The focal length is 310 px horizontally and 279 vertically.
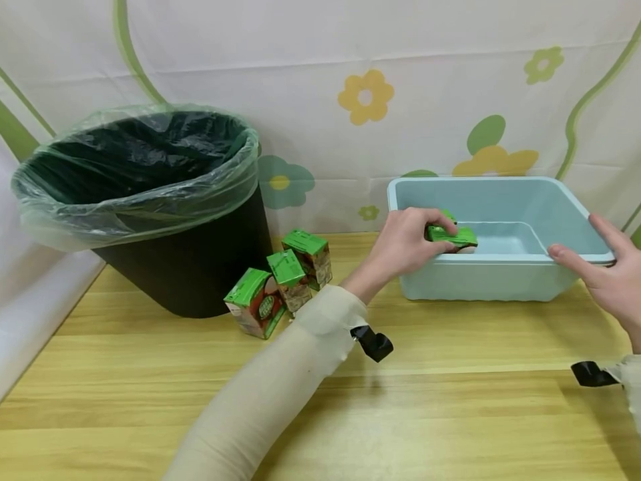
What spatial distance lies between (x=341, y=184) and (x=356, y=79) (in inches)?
7.77

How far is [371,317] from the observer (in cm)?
49.1

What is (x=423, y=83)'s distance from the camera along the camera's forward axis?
41.9 centimetres

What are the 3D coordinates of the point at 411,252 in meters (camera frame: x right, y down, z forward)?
(0.101, 0.016, 0.338)

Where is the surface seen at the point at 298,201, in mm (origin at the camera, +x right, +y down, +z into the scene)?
(-43, -85, 614)

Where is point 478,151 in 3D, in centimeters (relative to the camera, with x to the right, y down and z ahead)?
(26.2, -16.5, 49.4)

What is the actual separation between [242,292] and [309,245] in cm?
12.7

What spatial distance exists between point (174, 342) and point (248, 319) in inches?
5.55

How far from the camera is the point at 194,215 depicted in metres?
0.357

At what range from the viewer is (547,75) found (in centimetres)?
39.5

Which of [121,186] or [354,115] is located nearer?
[354,115]

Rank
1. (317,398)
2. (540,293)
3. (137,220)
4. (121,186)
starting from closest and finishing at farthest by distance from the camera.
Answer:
(137,220) < (317,398) < (540,293) < (121,186)

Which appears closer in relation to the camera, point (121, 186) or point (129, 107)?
point (129, 107)

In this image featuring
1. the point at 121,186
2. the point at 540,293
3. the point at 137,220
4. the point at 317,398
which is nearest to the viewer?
the point at 137,220

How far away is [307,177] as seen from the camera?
0.573 m

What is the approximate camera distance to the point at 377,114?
1.511 feet

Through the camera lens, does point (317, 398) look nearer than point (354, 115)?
Yes

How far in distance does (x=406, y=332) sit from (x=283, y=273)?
8.36 inches

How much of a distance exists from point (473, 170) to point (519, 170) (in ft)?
0.274

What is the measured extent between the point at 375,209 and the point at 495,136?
0.249m

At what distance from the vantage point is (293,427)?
391 mm

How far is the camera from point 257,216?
0.475m

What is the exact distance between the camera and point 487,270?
420 millimetres
